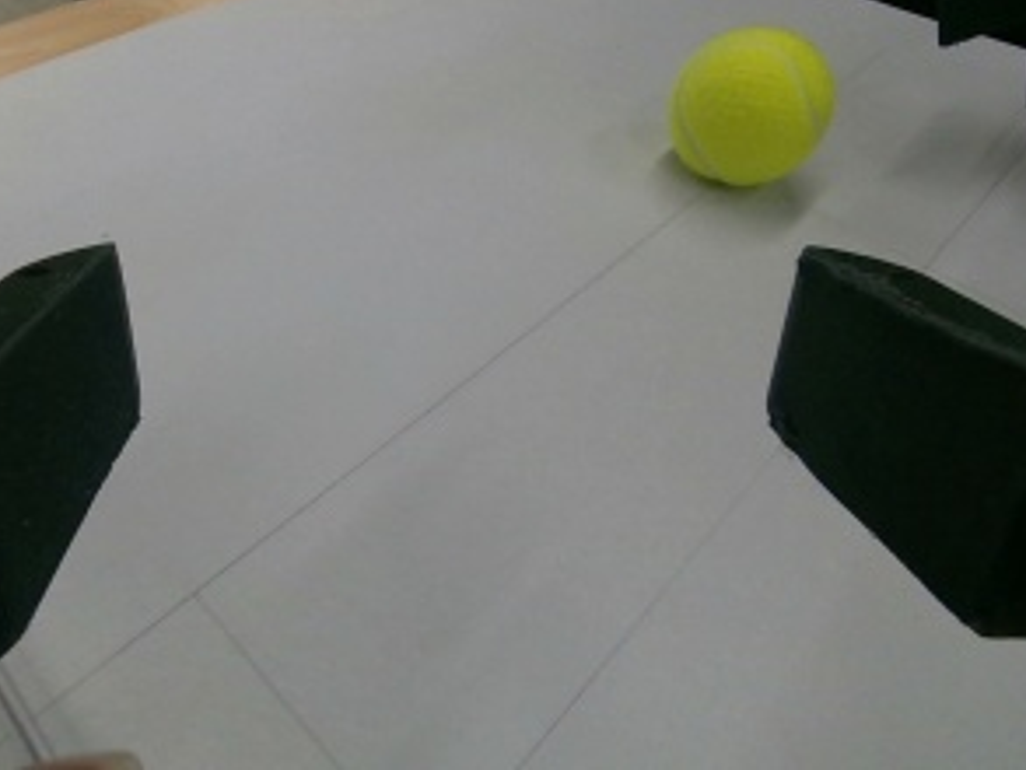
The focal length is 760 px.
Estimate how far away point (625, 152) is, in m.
0.368
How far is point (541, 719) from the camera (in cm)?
19.0
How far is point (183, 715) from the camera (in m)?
0.186
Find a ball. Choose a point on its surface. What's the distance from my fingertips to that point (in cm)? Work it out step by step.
Where the fingertips would meet: at (439, 317), depth: about 10.8 cm
Ball: at (754, 110), depth: about 30.9 cm
Forward = object depth - fingertip depth = 30.9 - 10.8 = 20.1 cm
Right of the fingertips: about 13.8 cm
Down from the fingertips: about -9.4 cm
Distance = sqrt(forward^2 + right^2 + down^2) = sqrt(20.1^2 + 13.8^2 + (-9.4)^2) = 26.1 cm
